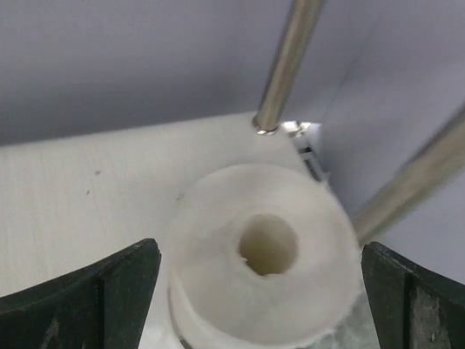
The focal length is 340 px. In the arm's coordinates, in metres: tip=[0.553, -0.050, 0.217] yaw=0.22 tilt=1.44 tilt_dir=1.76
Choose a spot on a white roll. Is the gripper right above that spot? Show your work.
White roll: at (262, 262)
Going straight down, the gripper lands at: (250, 278)
Error right in the image ≈ 0.010 m
Error up in the image ≈ 0.016 m
Image right, in the arm's axes = (cos(yaw), sin(yaw)) = (cos(0.22), sin(0.22)) = (0.976, 0.218)
Image up, in the arm's axes = (-sin(yaw), cos(yaw)) = (-0.218, 0.976)
Move = error right * image right + error up * image up = 0.010 * (0.976, 0.218) + 0.016 * (-0.218, 0.976) = (0.006, 0.018) m
Goal = tip + move = (0.553, -0.050) + (0.006, 0.018) = (0.559, -0.032) m
Length of the move = sqrt(0.006^2 + 0.018^2) = 0.019 m
Lined up (within 0.02 m)? 0.019 < 0.02, so yes
